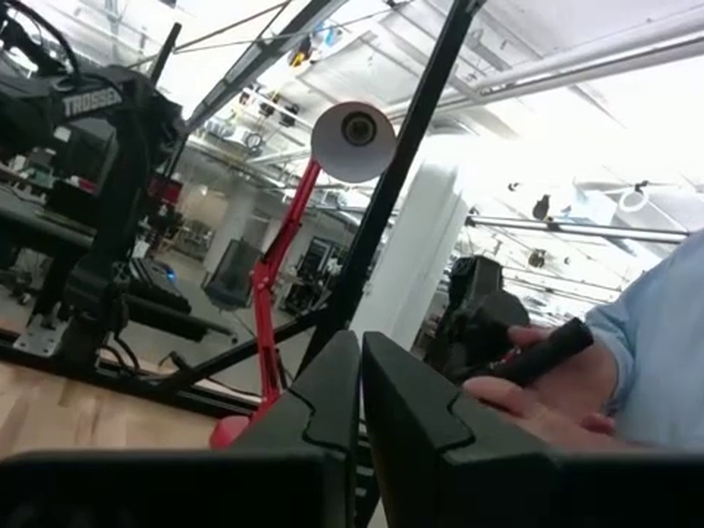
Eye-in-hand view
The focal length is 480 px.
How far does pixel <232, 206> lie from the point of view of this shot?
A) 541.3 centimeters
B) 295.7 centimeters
A
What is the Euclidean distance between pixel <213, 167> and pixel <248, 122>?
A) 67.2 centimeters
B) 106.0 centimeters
A
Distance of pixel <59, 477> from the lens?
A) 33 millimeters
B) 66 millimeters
A
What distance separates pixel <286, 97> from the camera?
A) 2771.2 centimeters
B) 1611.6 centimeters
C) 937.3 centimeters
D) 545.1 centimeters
D
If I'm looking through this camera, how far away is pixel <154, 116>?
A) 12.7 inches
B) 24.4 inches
B
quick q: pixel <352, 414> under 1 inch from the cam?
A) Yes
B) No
B
